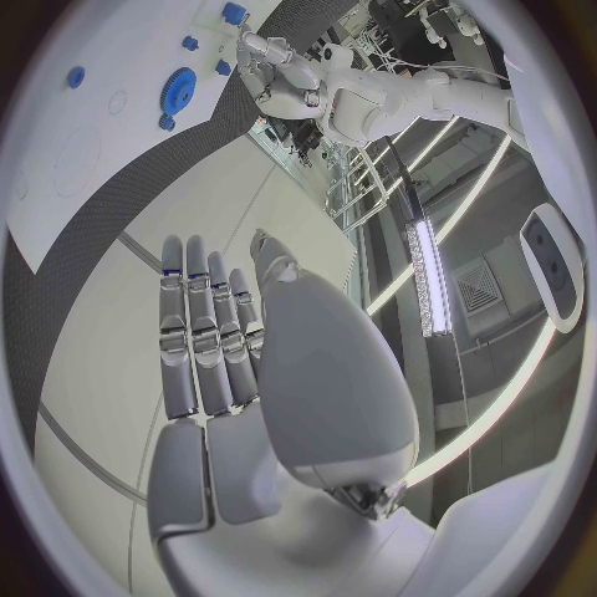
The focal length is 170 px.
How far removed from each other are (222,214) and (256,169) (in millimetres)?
419

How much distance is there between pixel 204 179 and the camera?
969 mm

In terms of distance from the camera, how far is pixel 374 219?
10.047 feet

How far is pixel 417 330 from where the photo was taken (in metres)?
1.941

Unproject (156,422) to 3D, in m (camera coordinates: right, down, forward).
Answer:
(-0.903, 0.653, 0.773)

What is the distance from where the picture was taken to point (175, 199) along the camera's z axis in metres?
0.853

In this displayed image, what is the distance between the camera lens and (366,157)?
1.161 meters

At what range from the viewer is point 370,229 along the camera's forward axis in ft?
10.262

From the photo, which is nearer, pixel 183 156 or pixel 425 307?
pixel 183 156

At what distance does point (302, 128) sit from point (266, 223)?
1.174m

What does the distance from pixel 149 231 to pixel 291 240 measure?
39.28 inches

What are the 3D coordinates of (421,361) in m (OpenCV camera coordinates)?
(1.696, 0.670, 1.797)

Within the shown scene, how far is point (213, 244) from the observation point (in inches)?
42.47

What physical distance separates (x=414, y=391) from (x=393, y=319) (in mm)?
897

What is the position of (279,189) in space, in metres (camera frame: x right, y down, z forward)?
(-0.116, -0.721, 1.280)

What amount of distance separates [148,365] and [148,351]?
0.074 m

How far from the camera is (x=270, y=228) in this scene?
1.276m

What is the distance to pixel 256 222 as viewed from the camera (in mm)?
1247

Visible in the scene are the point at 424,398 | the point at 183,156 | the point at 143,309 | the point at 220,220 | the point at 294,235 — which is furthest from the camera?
the point at 424,398

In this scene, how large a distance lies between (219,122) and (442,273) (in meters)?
0.808

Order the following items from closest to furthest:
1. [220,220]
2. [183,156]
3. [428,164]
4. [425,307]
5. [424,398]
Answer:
[183,156] < [425,307] < [220,220] < [424,398] < [428,164]

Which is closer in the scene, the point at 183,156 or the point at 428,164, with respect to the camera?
the point at 183,156

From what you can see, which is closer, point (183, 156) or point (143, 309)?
point (183, 156)
